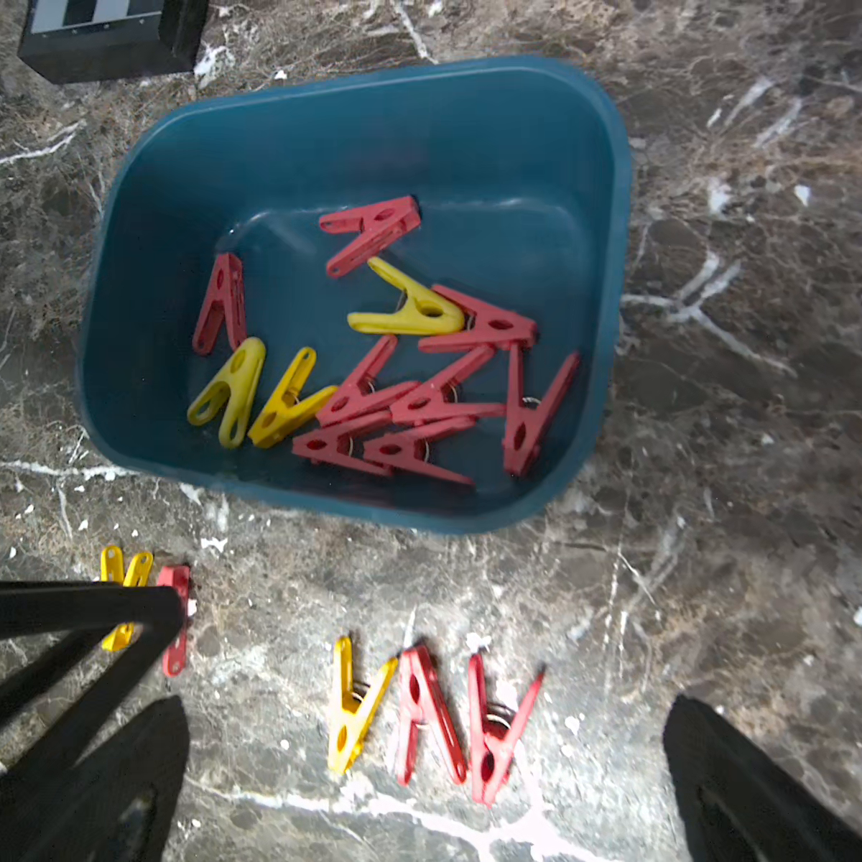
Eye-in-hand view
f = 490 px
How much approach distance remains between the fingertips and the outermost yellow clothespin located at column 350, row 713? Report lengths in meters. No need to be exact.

Something like 0.09 meters.

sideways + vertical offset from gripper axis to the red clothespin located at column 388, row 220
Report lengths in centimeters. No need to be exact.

Aligning the claw with the red clothespin located at column 388, row 220 in the tool frame takes 2 centimeters left and 7 centimeters up.

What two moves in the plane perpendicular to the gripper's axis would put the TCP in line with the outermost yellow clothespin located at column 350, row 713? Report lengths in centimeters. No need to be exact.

The sideways and vertical offset from the gripper's axis to the outermost yellow clothespin located at column 350, row 713 is 4 centimeters left and 12 centimeters down.

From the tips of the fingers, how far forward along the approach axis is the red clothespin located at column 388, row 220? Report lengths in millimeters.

205 millimeters more.

